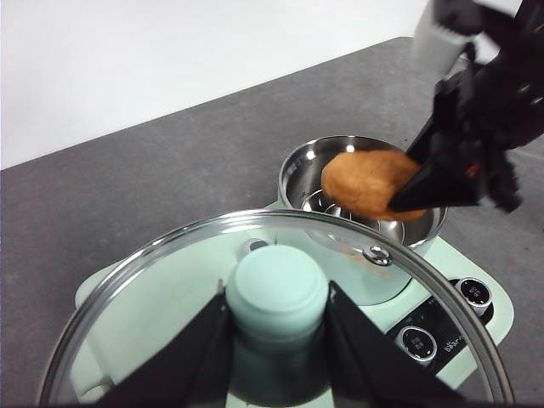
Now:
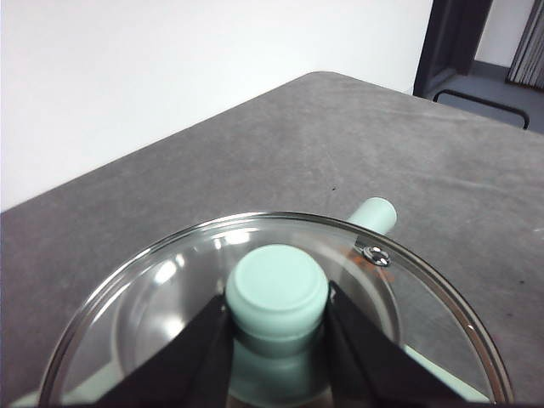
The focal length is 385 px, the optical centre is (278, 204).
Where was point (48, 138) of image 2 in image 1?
[193, 69]
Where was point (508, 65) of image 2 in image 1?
out of view
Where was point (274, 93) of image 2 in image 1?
[363, 53]
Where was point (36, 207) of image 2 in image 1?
[179, 120]
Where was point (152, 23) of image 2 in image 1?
out of view
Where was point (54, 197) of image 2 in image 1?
[191, 115]
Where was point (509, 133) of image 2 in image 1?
out of view
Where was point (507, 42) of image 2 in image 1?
out of view
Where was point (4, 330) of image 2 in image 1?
[169, 196]
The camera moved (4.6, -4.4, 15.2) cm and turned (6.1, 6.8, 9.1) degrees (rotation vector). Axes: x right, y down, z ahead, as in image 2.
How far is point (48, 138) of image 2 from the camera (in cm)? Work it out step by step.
Same point in image 1: (193, 69)
Lens distortion: small
Corrected for the turn = (193, 69) rotated by (-6.1, -6.8, -9.1) degrees = (129, 128)
Disparity in x = 129 - 48 = 81 px
Pixels from centre = 129 - 278 = -149 px
Depth = (focal length * move right - pixels from centre * move ahead) / disparity = (385 * 4.6 - (-149) * 15.2) / 81 = (1771 - (-2264.8)) / 81 = 4035.8 / 81 = 49.8 cm
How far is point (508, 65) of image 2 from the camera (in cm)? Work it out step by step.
Same point in image 1: out of view, so can't triangulate
Depth by eye ~ 290.0 cm
